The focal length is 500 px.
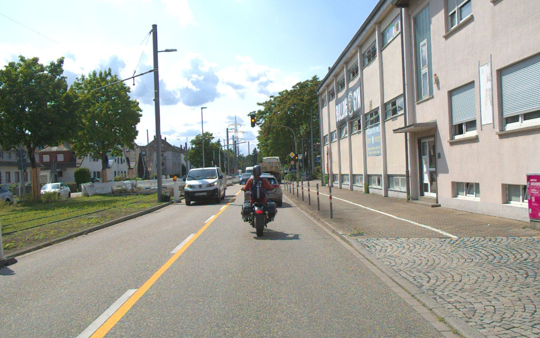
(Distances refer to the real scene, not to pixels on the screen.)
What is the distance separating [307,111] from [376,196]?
56.8 m

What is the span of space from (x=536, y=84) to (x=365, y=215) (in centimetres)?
628

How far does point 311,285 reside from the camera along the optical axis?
22.1 ft

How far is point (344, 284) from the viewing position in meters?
6.82

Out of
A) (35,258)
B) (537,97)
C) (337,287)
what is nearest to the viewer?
(337,287)

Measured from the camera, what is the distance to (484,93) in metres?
13.3

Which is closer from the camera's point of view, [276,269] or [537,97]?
[276,269]

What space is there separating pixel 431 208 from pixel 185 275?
10.9 m

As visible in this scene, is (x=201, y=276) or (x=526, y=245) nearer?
(x=201, y=276)

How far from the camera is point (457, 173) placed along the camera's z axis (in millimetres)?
15370

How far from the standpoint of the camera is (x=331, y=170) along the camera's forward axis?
40822 mm

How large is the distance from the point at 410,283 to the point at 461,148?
9.31 m

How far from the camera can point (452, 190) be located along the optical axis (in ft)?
51.8

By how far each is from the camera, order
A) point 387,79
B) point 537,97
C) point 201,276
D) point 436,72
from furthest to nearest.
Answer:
point 387,79 → point 436,72 → point 537,97 → point 201,276

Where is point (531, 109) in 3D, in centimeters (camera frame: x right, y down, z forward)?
(589, -127, 1119)

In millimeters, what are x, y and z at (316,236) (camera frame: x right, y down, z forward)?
(1084, 1510, 11650)

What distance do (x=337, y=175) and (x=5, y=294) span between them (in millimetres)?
33199

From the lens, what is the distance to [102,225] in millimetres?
16412

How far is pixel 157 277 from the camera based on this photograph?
757 centimetres

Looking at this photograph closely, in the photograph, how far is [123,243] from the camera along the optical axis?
1156cm

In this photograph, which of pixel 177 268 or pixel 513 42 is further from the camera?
pixel 513 42

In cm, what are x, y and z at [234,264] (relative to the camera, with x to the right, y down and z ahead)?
(-59, 151, 823)

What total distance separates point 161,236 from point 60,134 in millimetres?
25298
